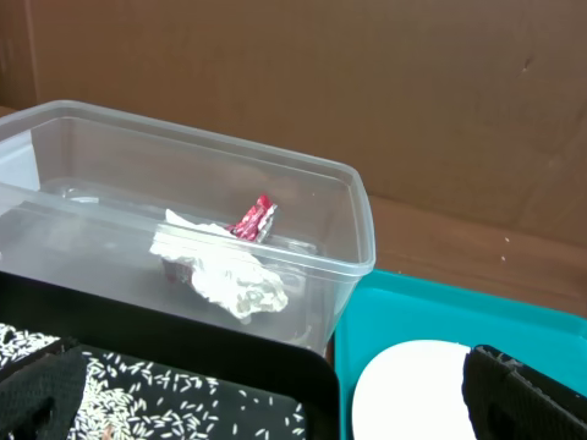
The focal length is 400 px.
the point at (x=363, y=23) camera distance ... 0.518 meters
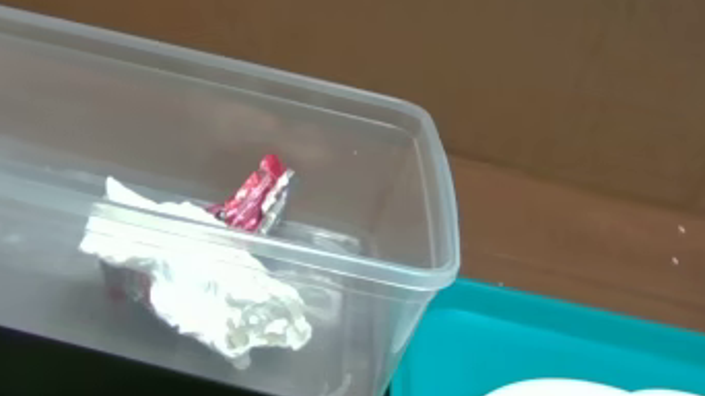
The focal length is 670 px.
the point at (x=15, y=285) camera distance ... 0.272 meters
